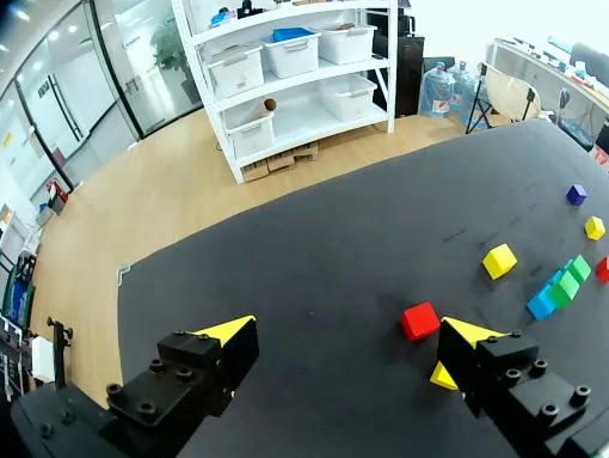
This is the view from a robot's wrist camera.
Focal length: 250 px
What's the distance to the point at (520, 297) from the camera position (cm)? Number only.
22.5
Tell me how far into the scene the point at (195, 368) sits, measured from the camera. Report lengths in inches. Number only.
2.7
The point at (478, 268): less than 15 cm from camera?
No
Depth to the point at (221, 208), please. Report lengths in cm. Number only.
152.3
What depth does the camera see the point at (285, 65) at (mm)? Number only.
1146
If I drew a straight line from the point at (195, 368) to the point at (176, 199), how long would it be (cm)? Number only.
188.1
